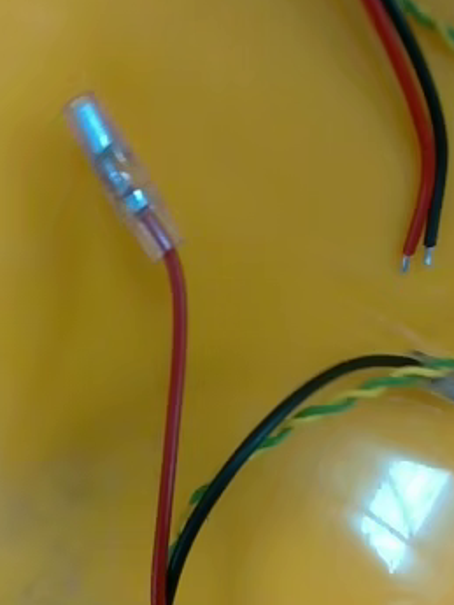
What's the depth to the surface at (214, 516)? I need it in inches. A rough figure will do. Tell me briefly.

It's roughly 5 inches from the lens.

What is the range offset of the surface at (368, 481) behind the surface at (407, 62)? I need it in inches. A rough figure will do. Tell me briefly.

Depth difference is 1 inch.

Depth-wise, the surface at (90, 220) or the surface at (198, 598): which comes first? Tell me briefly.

The surface at (90, 220) is nearer the lens.

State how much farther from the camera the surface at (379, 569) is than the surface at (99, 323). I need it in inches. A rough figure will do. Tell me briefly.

My estimate is 1 inch.

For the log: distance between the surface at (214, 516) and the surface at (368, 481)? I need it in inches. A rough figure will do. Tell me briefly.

1 inch

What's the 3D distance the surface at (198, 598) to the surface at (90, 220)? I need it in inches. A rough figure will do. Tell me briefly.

Straight line: 3 inches.

